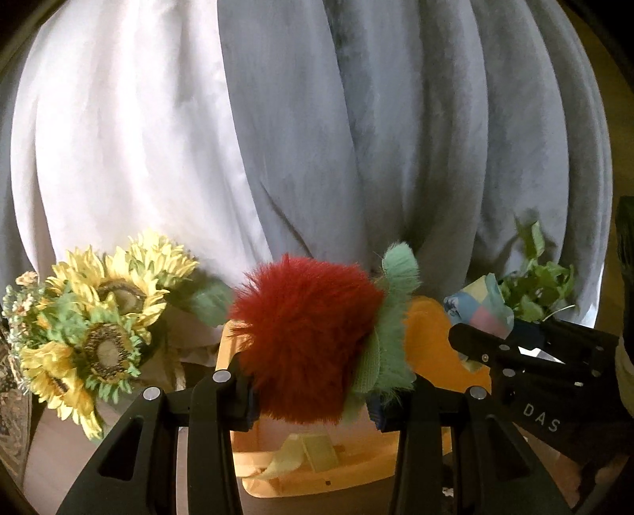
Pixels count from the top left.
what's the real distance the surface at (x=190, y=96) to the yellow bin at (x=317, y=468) 39.7 cm
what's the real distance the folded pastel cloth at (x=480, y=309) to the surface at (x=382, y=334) 9.6 cm
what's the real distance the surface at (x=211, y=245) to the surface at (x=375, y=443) 28.1 cm
